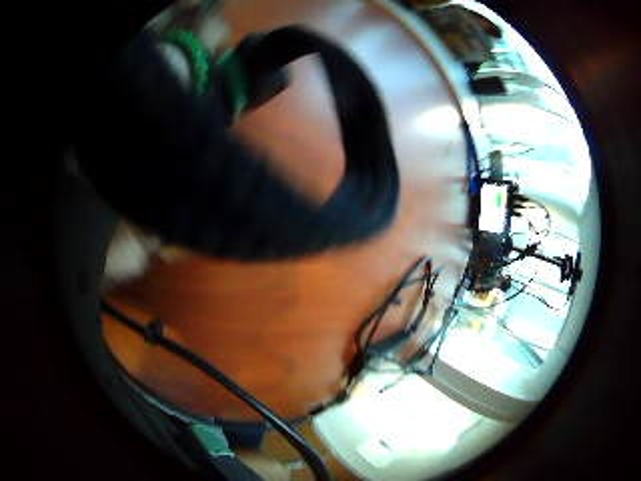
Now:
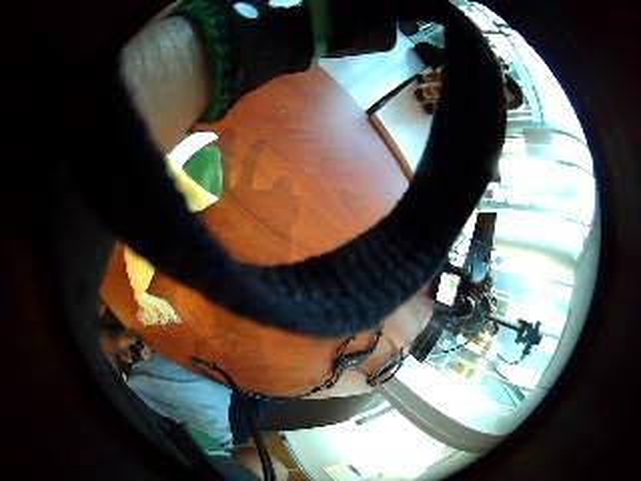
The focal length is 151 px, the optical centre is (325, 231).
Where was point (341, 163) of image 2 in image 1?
out of view
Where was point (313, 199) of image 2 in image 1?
out of view
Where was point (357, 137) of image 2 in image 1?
out of view
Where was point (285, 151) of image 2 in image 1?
out of view
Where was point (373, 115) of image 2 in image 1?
out of view
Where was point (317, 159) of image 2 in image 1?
out of view
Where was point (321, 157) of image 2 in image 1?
out of view
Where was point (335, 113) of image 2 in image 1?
out of view
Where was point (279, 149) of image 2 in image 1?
out of view
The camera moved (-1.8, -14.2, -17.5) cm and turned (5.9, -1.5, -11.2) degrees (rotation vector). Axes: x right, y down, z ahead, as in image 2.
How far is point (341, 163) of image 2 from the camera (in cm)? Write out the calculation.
In image 1: out of view, so can't triangulate
Depth ≈ 24.5 cm
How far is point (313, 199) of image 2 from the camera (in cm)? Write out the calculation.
In image 1: out of view, so can't triangulate
Depth ≈ 23.0 cm
